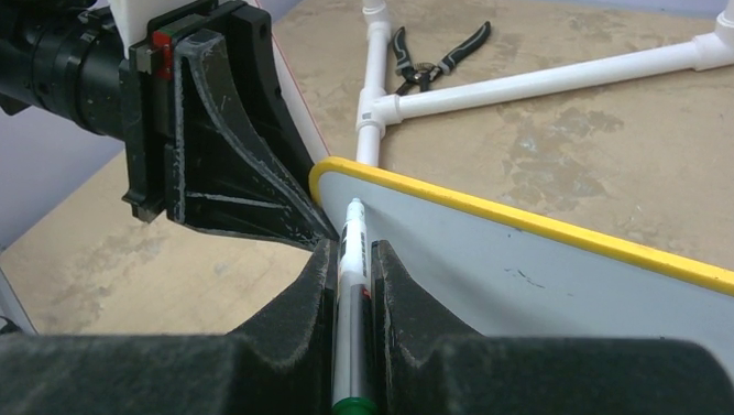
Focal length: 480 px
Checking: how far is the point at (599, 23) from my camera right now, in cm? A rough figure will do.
about 56 centimetres
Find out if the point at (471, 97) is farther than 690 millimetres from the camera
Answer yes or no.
no
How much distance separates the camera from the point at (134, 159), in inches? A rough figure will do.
about 8 inches
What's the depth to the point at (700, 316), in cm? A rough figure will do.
about 14 centimetres
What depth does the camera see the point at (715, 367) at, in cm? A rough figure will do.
about 3 centimetres
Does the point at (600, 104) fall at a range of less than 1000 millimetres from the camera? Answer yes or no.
yes
